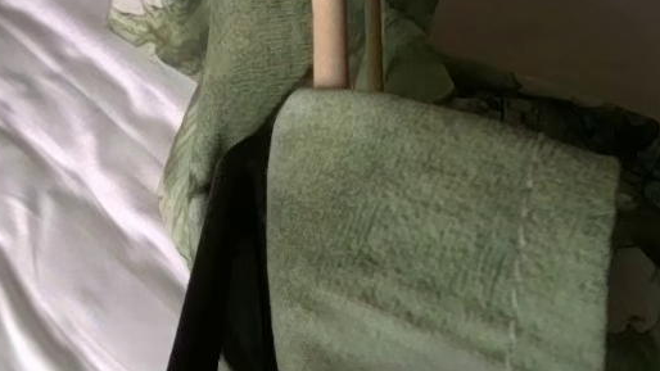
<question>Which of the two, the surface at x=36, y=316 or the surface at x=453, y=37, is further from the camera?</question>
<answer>the surface at x=453, y=37</answer>
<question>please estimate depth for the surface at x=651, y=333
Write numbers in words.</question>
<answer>four hundred twelve millimetres</answer>
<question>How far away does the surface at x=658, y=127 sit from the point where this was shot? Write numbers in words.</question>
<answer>four hundred twenty-three millimetres</answer>
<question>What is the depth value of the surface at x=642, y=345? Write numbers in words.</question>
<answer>four hundred ten millimetres</answer>
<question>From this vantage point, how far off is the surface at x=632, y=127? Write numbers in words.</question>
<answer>four hundred twenty-nine millimetres</answer>
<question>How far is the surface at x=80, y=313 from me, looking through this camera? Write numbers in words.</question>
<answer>four hundred twenty-one millimetres</answer>
